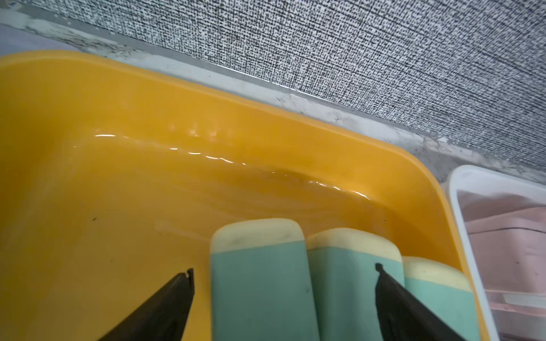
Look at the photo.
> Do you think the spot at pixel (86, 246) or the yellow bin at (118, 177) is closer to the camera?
The spot at pixel (86, 246) is closer to the camera.
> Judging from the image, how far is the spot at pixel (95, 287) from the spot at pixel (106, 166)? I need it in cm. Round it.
It comes to 9 centimeters.
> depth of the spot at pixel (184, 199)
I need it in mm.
That's 173 millimeters.
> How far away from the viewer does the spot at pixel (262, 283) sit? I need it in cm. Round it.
I'd say 9 centimeters.
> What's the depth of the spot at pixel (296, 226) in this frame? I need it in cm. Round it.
I'd say 11 centimeters.
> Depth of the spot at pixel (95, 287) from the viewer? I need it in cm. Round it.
Roughly 14 centimeters.
